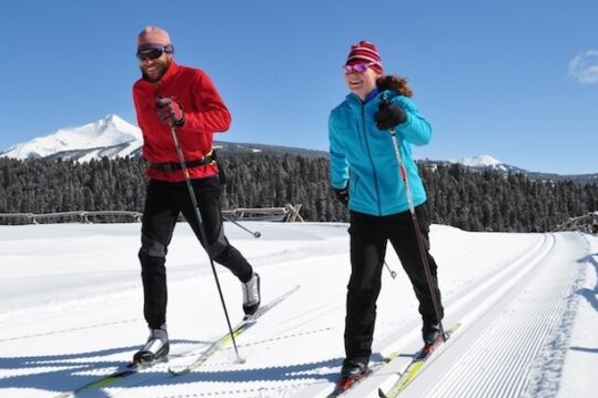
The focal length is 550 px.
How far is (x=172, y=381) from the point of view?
3511 mm

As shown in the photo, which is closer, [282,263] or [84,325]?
[84,325]

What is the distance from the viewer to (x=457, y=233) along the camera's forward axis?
23.8 m

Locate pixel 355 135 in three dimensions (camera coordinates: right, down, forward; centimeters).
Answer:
(38, -43, 369)

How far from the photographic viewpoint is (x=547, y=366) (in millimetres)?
3244

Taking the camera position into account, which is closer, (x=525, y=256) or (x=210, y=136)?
(x=210, y=136)

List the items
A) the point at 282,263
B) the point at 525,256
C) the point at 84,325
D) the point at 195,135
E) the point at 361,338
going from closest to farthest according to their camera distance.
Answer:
the point at 361,338, the point at 195,135, the point at 84,325, the point at 282,263, the point at 525,256

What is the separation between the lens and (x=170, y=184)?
4.13 meters

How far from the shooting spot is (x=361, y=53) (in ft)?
12.0

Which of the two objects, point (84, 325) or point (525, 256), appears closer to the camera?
point (84, 325)

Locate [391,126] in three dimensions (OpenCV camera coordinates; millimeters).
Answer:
(566, -445, 3354)

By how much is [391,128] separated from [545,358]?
1732 mm

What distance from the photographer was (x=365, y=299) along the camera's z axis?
352 cm

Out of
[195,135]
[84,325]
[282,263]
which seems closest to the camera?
[195,135]

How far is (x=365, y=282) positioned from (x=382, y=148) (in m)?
0.89

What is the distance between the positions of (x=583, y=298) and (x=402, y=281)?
9.41ft

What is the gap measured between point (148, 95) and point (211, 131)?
0.58m

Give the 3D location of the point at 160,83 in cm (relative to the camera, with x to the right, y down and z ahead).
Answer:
(-103, -86, 408)

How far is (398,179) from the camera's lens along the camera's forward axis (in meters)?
3.70

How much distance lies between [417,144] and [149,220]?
2.01 metres

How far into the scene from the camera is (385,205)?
3672mm

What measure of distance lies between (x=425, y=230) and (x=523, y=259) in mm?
8395

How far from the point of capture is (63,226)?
20661 millimetres
